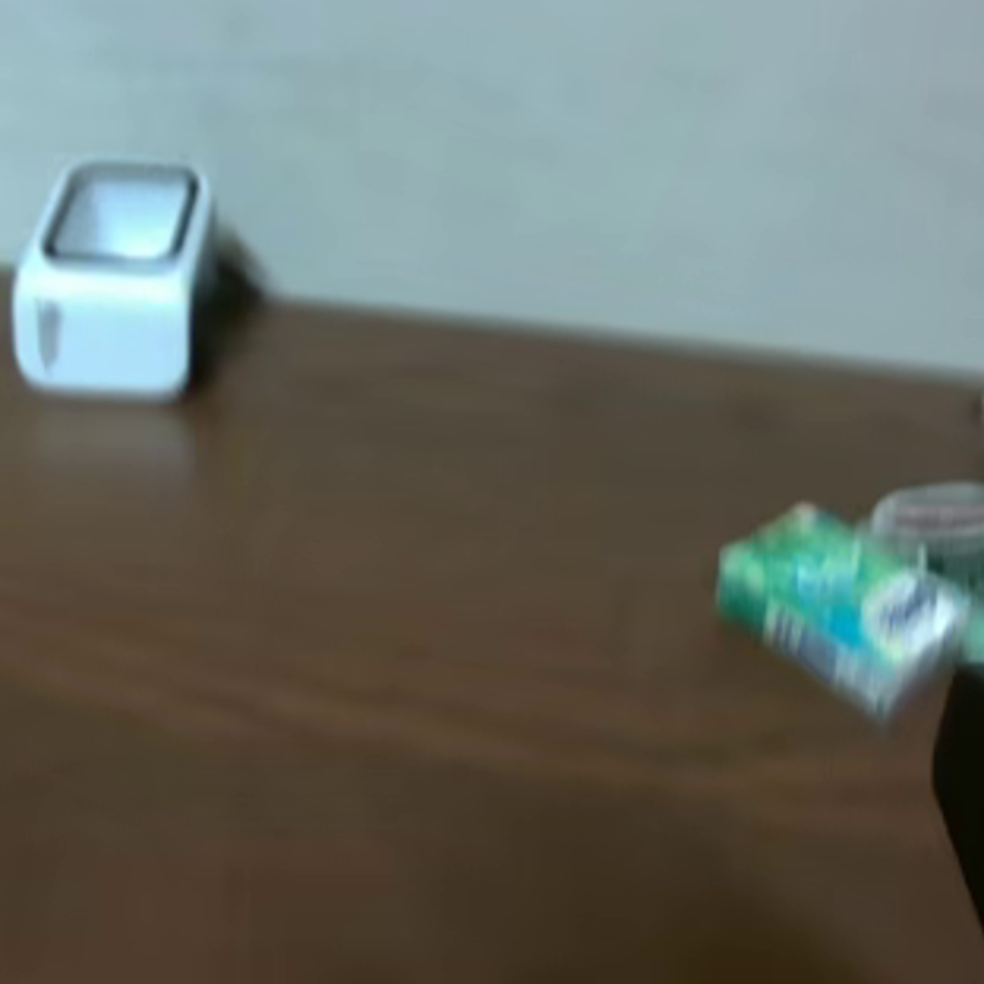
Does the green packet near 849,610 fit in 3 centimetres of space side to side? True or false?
False.
